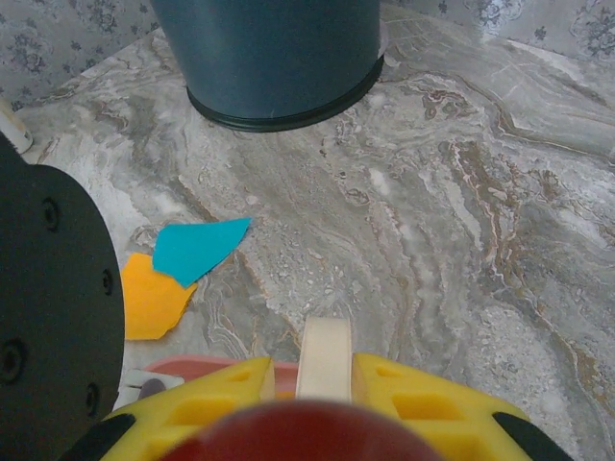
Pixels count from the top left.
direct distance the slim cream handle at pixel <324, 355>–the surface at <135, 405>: 4.4 cm
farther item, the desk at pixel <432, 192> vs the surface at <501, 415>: the desk at pixel <432, 192>
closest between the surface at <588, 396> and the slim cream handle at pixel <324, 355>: the slim cream handle at pixel <324, 355>
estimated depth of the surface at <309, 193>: 33.4 cm
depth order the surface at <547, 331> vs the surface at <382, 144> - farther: the surface at <382, 144>
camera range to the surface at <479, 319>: 25.3 cm
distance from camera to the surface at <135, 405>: 6.8 cm
